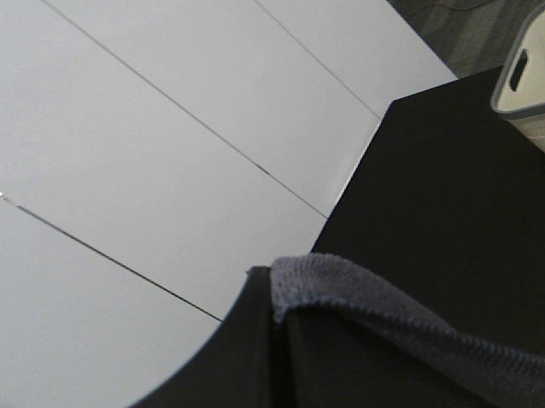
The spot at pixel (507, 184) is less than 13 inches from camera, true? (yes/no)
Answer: no
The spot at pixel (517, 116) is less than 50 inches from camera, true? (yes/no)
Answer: yes
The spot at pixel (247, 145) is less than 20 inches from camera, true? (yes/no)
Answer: no
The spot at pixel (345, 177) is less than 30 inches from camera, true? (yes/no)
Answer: no
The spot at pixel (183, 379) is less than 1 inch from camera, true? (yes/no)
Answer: no
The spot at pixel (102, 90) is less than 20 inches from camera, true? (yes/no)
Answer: no
